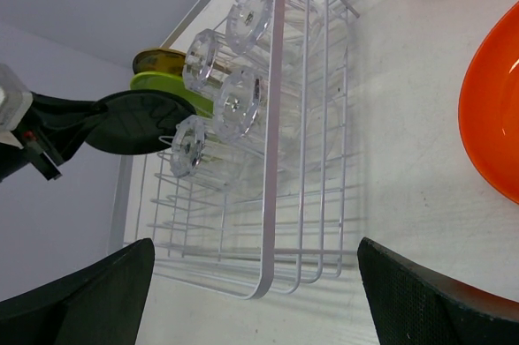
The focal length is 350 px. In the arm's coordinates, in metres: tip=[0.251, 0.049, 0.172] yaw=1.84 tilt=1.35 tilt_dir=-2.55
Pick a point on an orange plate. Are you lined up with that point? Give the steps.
Orange plate: pixel (502, 113)
Going straight down, the gripper lands at: (447, 255)
Offset right in the picture ≈ 0.053 m
Offset up in the picture ≈ 0.084 m
Picture right, in the arm's axes = (cos(yaw), sin(yaw)) = (cos(1.84), sin(1.84)) = (-0.266, 0.964)
Picture up, in the arm's axes = (-sin(yaw), cos(yaw)) = (-0.964, -0.266)
Move = offset right × picture right + offset up × picture up = 0.053 × (-0.266, 0.964) + 0.084 × (-0.964, -0.266) = (-0.095, 0.029) m
Goal = tip + move = (0.251, 0.049) + (-0.095, 0.029) = (0.156, 0.078) m
Length of the move = √((-0.095)² + 0.029²) = 0.099 m
Lined up (within 0.02 m)? 0.099 ≥ 0.02, so no
